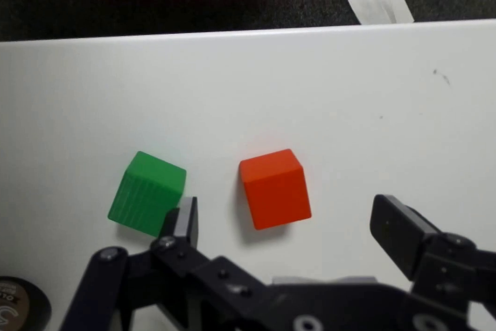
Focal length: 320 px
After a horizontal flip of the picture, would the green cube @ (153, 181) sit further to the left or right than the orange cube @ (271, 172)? Right
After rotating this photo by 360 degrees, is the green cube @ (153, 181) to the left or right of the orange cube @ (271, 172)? Left
